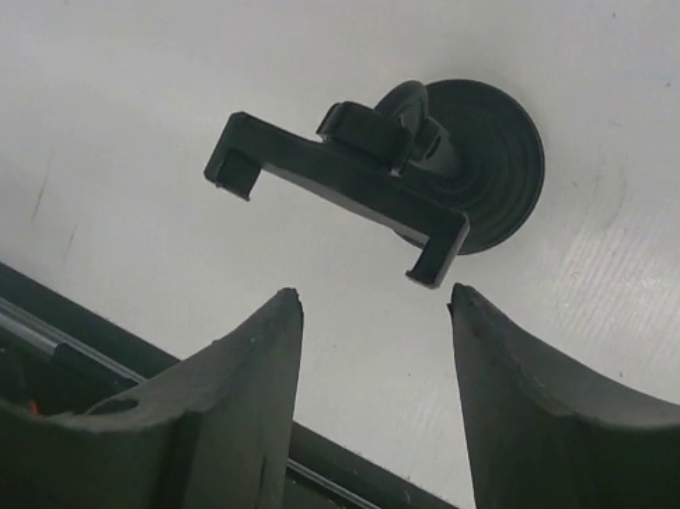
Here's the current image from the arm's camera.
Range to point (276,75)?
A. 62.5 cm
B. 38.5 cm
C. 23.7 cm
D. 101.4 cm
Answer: B
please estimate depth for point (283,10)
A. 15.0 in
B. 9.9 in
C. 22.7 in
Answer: A
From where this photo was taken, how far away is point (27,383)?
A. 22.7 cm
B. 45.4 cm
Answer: B
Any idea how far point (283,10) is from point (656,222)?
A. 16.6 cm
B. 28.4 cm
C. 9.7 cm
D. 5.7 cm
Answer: B
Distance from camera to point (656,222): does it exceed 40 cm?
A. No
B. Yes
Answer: A
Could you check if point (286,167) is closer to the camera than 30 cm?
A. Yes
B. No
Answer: A
